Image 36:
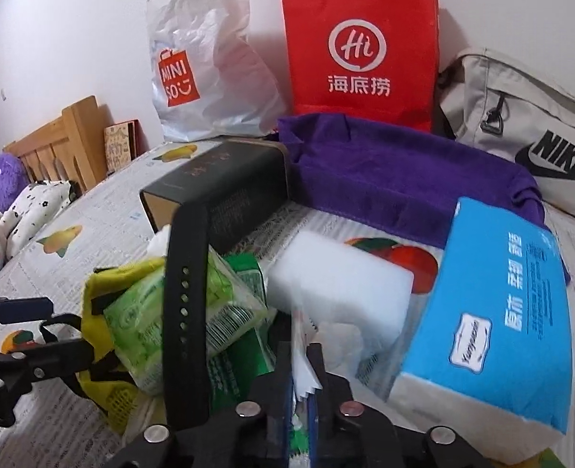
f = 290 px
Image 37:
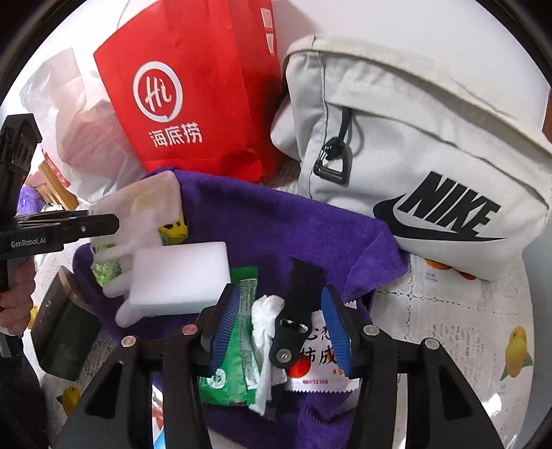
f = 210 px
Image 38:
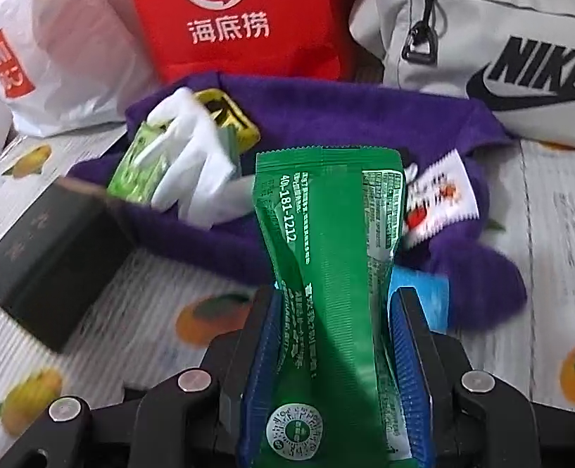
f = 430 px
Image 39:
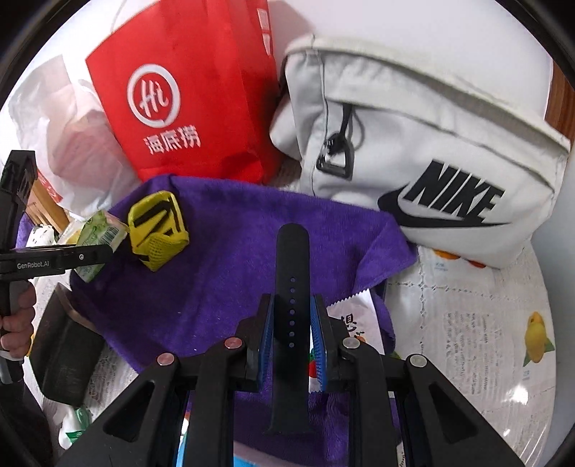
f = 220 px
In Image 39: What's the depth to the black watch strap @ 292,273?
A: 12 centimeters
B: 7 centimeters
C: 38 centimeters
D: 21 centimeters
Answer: A
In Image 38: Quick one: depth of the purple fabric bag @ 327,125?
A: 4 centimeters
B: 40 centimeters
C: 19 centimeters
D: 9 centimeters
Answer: B
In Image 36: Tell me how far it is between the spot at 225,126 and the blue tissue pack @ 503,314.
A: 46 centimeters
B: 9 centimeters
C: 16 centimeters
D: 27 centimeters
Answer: A
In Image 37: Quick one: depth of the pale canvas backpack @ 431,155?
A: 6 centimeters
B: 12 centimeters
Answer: B
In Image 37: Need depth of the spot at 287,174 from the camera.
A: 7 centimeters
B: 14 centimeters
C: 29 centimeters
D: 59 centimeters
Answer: C
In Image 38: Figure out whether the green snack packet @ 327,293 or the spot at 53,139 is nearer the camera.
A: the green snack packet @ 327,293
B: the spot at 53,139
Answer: A
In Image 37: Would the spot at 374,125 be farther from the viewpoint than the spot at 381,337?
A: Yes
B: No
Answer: A
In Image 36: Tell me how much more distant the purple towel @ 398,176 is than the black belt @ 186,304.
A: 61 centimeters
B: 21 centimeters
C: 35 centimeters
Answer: B
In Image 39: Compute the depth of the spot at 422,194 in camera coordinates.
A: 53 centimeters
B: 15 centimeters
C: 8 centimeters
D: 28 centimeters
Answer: B
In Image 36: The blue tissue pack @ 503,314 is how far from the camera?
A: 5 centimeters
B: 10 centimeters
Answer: B
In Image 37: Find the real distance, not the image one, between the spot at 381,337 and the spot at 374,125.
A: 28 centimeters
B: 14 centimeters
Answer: B
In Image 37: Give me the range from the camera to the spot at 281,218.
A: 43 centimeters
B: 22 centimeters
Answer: B
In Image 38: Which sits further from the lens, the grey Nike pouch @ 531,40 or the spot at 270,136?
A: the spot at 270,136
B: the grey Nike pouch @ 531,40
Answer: A
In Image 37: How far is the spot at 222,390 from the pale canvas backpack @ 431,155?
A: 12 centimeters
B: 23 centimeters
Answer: B
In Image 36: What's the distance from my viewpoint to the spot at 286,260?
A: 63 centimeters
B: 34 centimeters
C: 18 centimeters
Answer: C
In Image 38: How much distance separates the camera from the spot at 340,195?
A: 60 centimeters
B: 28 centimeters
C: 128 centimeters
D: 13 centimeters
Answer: D
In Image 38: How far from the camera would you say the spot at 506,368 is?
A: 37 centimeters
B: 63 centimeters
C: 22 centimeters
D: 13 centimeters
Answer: C
